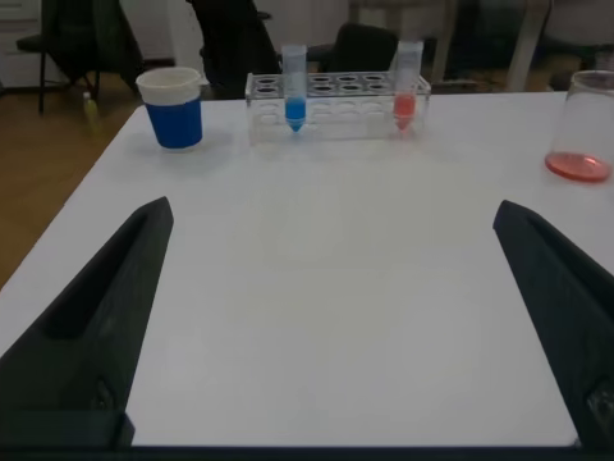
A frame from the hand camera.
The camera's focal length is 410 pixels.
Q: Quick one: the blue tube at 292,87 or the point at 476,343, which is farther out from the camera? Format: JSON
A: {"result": "blue tube at 292,87"}
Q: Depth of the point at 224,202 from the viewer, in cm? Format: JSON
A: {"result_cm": 44.8}
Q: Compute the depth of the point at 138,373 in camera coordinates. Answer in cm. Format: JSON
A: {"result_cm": 28.7}
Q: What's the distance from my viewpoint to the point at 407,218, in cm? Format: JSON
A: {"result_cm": 42.7}
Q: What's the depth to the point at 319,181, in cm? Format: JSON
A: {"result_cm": 48.1}
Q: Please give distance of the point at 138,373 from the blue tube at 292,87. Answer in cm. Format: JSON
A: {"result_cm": 37.4}
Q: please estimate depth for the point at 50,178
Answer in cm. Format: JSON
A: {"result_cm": 187.7}
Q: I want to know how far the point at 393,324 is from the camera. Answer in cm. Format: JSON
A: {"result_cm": 32.0}
